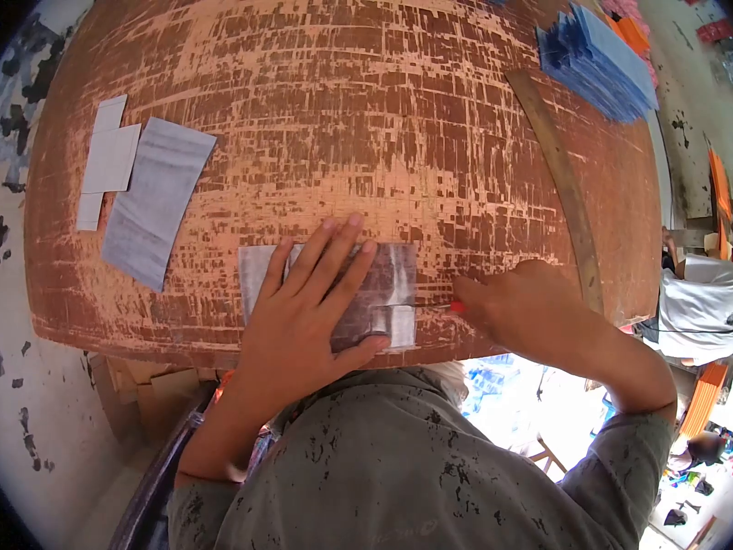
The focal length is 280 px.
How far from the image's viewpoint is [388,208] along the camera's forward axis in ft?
0.858

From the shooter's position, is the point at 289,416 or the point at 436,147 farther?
the point at 289,416

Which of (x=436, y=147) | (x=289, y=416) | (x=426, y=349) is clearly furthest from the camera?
(x=289, y=416)

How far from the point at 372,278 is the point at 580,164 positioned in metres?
0.329

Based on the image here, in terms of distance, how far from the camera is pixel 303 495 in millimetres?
199

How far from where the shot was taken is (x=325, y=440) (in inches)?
10.91

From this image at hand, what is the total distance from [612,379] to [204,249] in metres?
0.424

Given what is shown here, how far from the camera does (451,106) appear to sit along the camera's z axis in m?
0.254

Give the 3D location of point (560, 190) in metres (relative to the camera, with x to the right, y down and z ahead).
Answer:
(0.244, -0.107, 0.283)

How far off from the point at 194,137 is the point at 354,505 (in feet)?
1.243

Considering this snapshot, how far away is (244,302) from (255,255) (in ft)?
0.155

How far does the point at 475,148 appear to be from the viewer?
0.264 m

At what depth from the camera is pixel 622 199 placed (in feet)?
0.979

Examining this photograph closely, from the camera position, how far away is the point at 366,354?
0.263 meters

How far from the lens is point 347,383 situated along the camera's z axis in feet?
1.263

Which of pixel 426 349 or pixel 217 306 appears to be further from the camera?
pixel 426 349

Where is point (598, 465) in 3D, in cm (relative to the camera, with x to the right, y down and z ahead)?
(24.3, 20.4, 16.6)

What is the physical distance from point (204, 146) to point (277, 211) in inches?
4.08

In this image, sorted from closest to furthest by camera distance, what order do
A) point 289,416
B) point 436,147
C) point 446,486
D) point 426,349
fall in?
point 446,486 → point 436,147 → point 426,349 → point 289,416

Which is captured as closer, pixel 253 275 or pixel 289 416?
pixel 253 275

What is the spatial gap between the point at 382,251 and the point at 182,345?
0.779 ft

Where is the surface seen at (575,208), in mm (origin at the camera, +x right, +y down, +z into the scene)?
(274, -87, 288)

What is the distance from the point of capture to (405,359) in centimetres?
28.7
